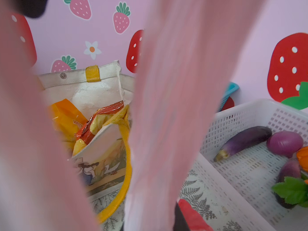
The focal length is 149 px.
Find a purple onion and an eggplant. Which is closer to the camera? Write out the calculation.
Purple onion: pixel (285, 143), depth: about 37.3 cm
Eggplant: pixel (243, 138), depth: about 41.3 cm
Compare the depths: 37.3 < 41.3
Answer: purple onion
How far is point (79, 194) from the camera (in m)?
0.053
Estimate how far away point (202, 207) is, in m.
0.313
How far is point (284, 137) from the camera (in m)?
0.378
